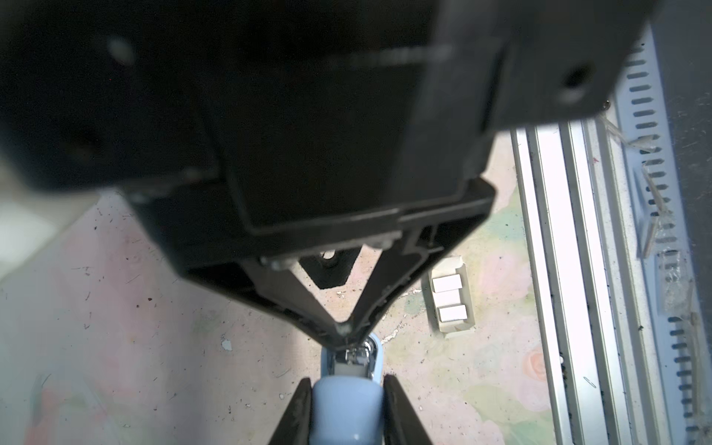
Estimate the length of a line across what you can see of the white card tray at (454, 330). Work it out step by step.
Actual size ~ 3.7 cm
Edges: (431, 300), (470, 293)
Apparent size = sqrt((470 - 431)**2 + (300 - 293)**2) = 40 px
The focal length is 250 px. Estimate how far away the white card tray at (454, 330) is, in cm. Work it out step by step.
Depth = focal length * actual size / apparent size = 250 * 3.7 / 40 = 23.1 cm
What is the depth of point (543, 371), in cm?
23.4
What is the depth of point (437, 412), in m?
0.24
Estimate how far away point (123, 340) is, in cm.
27.0
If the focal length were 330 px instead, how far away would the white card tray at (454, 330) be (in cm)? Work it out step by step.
Depth = focal length * actual size / apparent size = 330 * 3.7 / 40 = 30.5 cm
